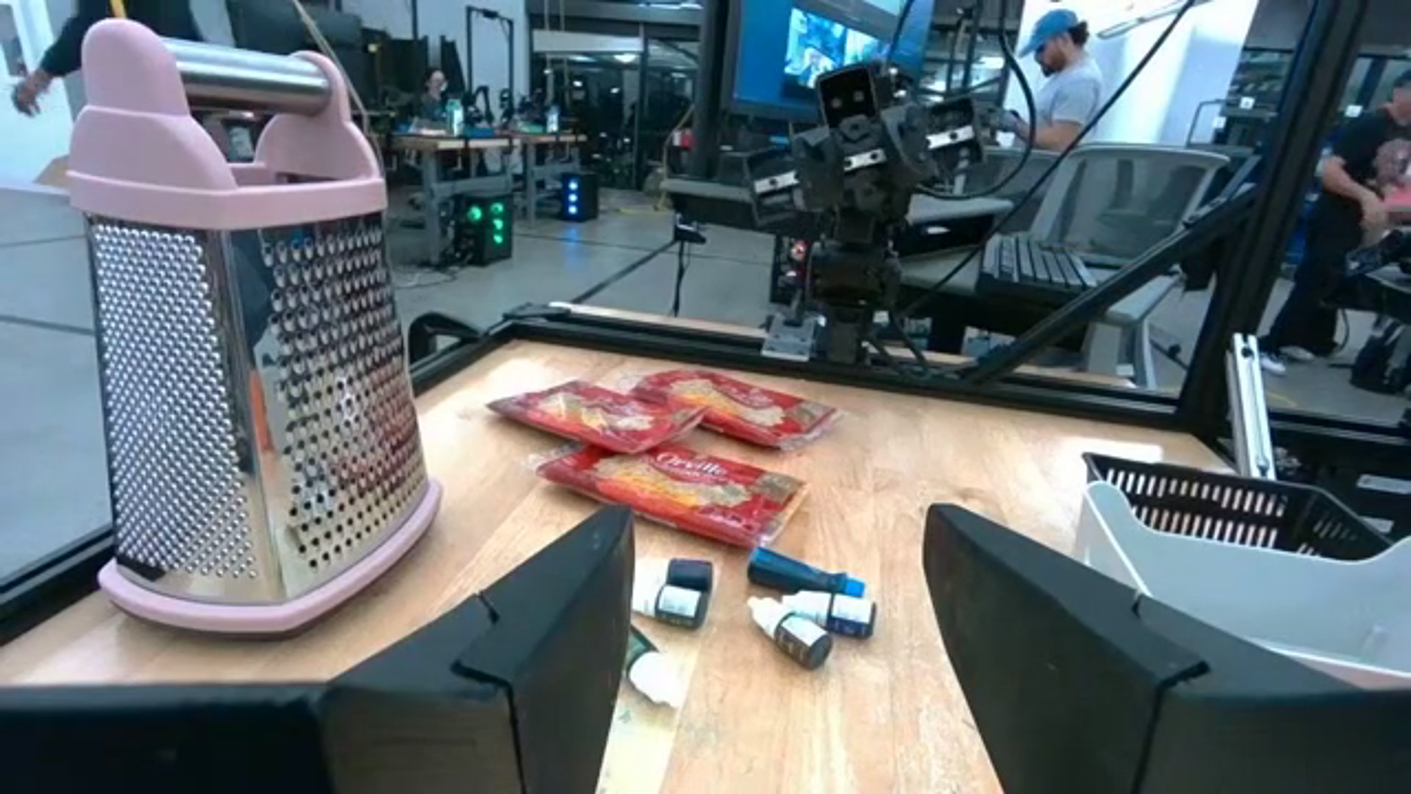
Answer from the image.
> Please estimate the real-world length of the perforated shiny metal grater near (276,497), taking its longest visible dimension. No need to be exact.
254 millimetres
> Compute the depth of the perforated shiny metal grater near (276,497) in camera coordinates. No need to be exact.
311 millimetres
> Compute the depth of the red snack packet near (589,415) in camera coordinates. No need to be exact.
561 millimetres
